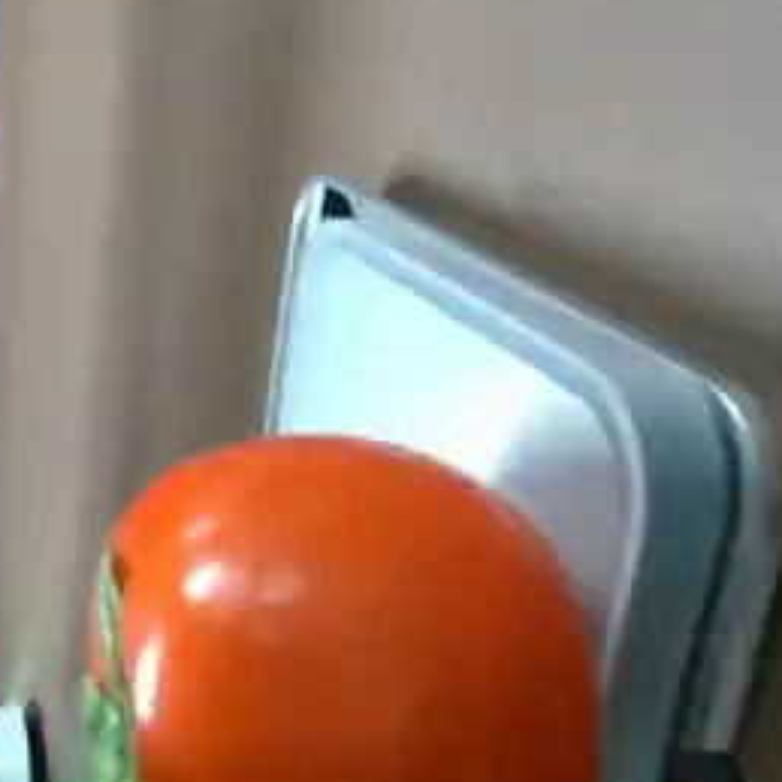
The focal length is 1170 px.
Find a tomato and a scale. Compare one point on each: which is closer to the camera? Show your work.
Tomato: at (351, 653), depth ≈ 13.7 cm
Scale: at (421, 342), depth ≈ 22.2 cm
Depths: 13.7 < 22.2
Closer to the camera: tomato
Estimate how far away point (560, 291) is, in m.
0.234
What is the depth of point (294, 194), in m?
0.392
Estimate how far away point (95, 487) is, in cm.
69.0
